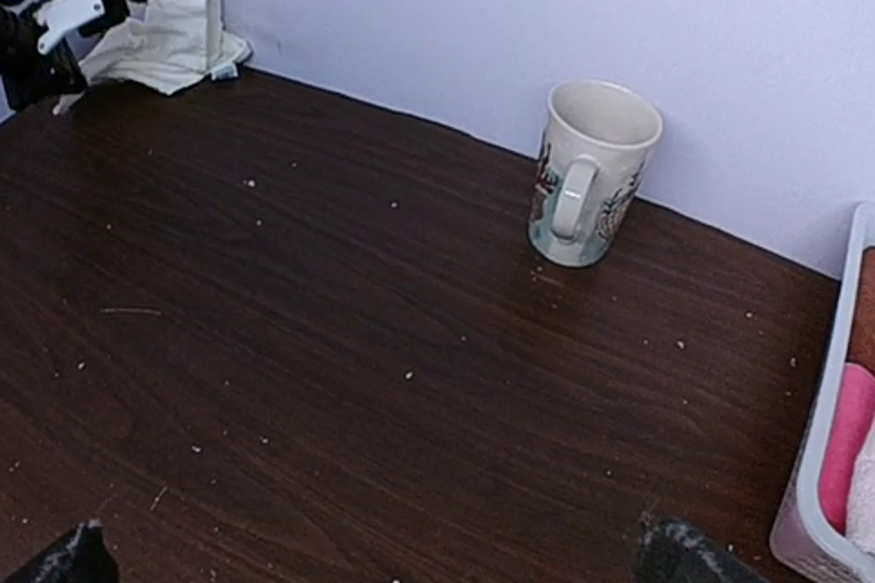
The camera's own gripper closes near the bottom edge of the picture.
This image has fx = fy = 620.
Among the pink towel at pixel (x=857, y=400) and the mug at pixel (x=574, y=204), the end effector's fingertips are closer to the mug.
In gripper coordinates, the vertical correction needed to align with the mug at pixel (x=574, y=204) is 2.1 inches down.
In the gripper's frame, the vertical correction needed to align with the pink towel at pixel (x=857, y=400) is 5.6 inches down.
